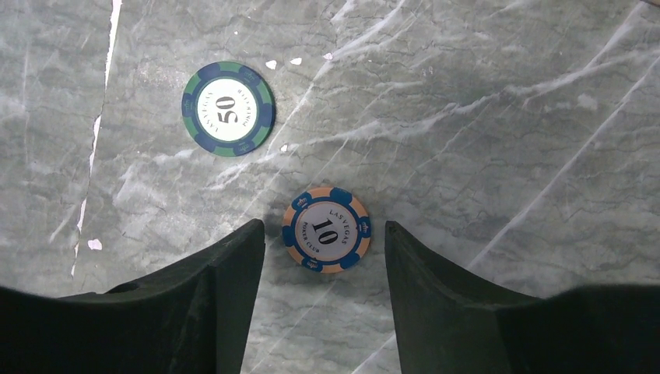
The distance between the lens and pixel (32, 69) is 15 cm.
Pixel (19, 200) has a depth from the camera of 16 cm.
Relative to the camera, pixel (584, 179) sits at a depth of 14 cm.
Relative to the camera, pixel (211, 128) sits at a depth of 15 cm.
